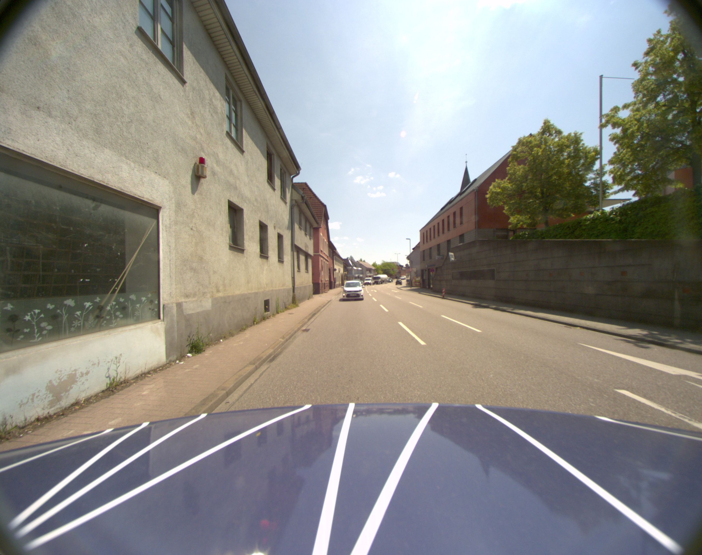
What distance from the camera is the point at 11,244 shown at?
8.50 ft

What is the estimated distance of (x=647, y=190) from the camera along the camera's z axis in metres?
10.2

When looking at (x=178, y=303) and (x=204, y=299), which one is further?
(x=204, y=299)

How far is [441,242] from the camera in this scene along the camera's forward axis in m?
31.2

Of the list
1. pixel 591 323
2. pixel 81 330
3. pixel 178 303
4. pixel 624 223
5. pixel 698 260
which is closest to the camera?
pixel 81 330

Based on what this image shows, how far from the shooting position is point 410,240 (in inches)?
1610

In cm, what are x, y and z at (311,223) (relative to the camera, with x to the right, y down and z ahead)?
(-302, -420, 1814)

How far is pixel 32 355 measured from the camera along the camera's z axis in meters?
2.52

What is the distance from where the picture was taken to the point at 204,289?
5.26 meters

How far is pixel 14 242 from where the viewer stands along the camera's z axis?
2.67 meters

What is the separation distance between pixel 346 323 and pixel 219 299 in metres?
4.82

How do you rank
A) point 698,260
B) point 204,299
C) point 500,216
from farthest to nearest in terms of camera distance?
point 500,216
point 698,260
point 204,299

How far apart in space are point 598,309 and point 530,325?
2588 millimetres

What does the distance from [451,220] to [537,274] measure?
56.5 feet

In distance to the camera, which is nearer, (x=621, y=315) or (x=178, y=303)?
(x=178, y=303)

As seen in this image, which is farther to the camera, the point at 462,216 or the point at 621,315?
the point at 462,216

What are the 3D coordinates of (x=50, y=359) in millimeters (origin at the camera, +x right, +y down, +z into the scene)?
(-3125, 822, 2554)

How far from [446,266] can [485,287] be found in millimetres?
7299

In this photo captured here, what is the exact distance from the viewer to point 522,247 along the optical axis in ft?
42.7

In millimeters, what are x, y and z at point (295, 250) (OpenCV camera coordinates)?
(-3187, -1671, 13720)

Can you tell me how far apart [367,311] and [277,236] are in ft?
19.1

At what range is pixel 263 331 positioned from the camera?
739 cm

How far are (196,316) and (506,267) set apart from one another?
15506 mm
